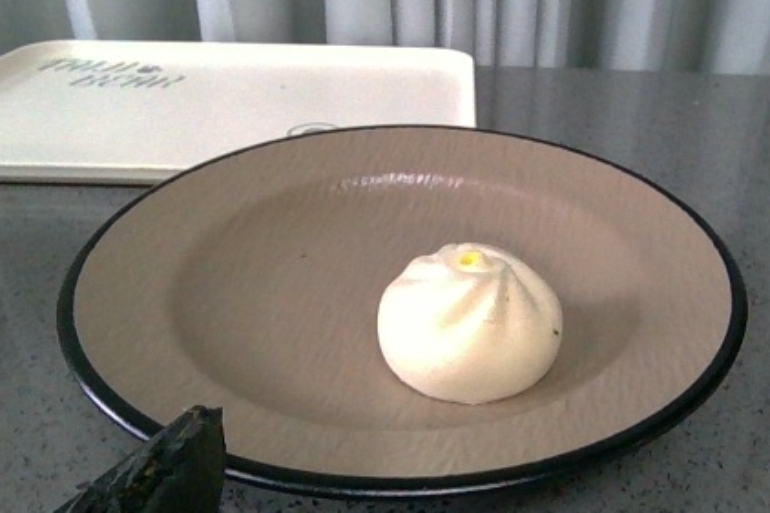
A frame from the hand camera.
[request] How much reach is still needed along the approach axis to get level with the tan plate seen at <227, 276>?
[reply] About 15.5 cm
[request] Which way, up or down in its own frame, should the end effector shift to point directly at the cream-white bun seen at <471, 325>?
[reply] Down
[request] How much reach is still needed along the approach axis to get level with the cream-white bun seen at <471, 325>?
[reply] About 9.5 cm
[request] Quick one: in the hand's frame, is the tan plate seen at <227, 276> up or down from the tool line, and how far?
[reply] Down 6.8 cm
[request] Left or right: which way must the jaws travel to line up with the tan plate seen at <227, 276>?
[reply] Left
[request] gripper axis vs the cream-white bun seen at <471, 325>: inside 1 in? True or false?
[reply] False
